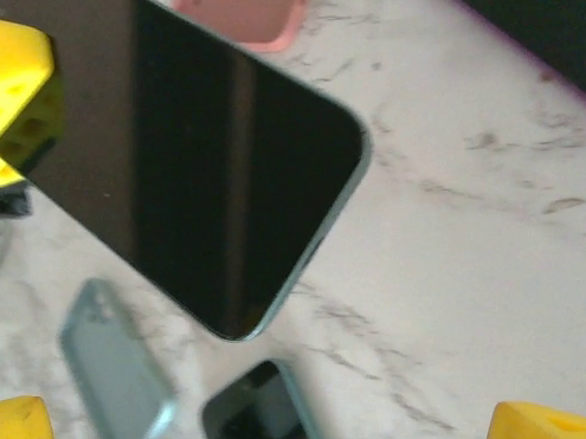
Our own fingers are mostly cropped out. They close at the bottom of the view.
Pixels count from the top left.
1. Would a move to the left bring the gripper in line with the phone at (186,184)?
yes
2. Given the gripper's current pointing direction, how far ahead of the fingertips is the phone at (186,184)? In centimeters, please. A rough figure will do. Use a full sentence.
Along the tool axis, the phone at (186,184) sits beyond the tool tip by 6 centimeters.
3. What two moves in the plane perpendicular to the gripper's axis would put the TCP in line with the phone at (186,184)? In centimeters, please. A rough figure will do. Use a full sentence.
To line the gripper up with the phone at (186,184) in its own frame, it should move 2 centimeters left and 3 centimeters up.
